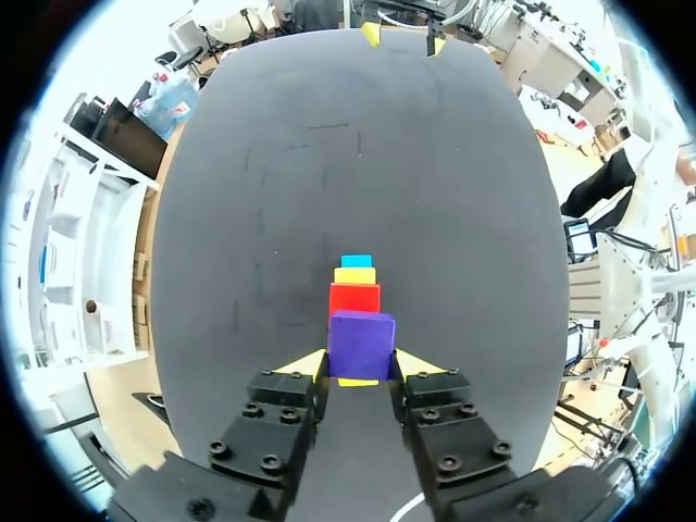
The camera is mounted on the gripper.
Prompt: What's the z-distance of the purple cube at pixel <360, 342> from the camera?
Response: Somewhere near 11 cm.

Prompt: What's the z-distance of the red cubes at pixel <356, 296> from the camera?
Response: Somewhere near 14 cm.

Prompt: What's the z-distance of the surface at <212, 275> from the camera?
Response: Somewhere near 26 cm.

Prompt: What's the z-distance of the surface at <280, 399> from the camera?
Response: Somewhere near 7 cm.

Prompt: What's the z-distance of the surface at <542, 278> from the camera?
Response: Somewhere near 26 cm.

